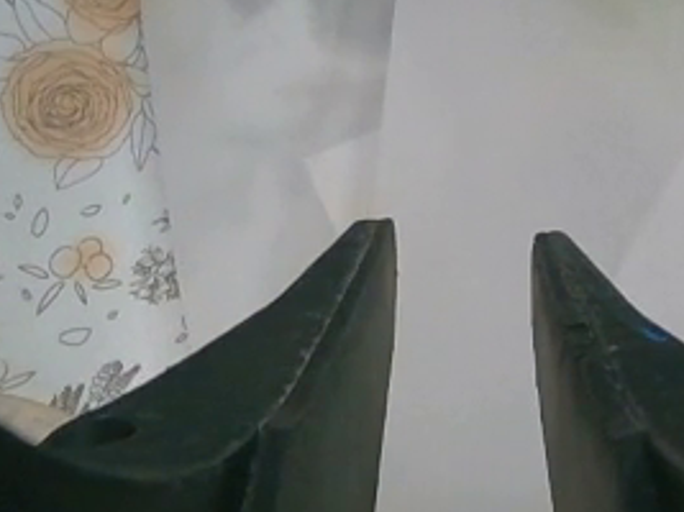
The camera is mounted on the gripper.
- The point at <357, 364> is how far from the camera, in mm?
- 110 millimetres.
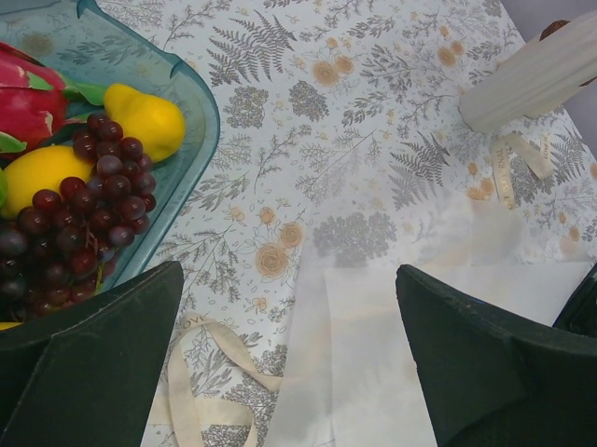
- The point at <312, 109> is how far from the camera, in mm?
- 506 millimetres.
